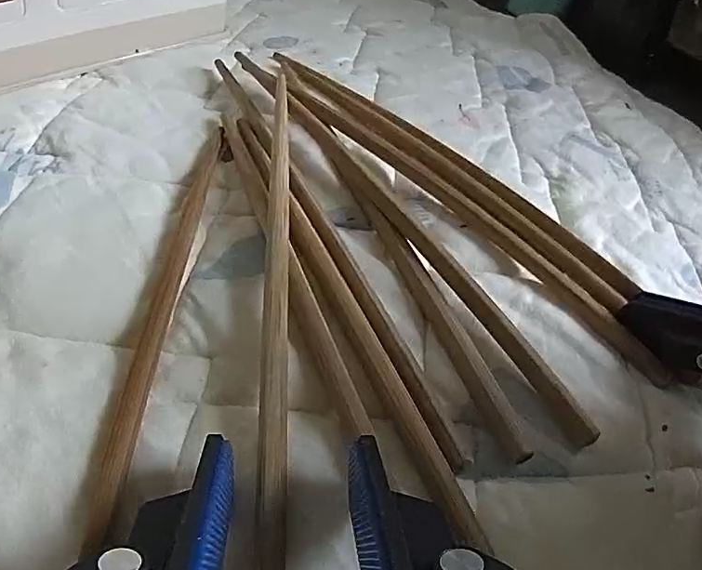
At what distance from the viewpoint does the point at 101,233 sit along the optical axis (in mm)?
178

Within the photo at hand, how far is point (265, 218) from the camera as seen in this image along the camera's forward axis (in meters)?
0.194

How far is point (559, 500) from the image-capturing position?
138mm

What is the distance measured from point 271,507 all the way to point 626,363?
13.0 centimetres

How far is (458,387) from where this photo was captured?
16.1cm

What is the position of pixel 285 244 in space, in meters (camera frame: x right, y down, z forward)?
(-0.020, -0.013, 0.181)

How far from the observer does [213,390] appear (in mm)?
145

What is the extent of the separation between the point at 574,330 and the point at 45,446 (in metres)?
0.167

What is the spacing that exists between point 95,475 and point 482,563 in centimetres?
9.0

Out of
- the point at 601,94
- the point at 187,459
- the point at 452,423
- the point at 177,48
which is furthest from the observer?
the point at 601,94

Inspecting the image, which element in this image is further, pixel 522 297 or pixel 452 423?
pixel 522 297

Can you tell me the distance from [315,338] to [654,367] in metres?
0.117

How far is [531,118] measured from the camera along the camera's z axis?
1.038ft

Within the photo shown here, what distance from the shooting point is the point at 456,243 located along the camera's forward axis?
0.690 ft

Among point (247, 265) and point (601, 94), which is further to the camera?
point (601, 94)

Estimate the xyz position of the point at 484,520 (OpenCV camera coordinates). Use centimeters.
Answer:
(3.4, 5.8, 13.1)

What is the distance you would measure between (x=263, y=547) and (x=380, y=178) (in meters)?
0.156

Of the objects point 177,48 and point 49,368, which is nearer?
point 49,368

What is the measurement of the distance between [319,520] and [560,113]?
29.9cm

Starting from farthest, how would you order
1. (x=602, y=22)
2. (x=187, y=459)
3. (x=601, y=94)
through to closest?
(x=602, y=22), (x=601, y=94), (x=187, y=459)

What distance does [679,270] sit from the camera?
234mm

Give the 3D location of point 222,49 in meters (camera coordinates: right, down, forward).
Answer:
(-0.072, -0.139, 0.310)

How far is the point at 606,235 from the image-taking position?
23.9cm
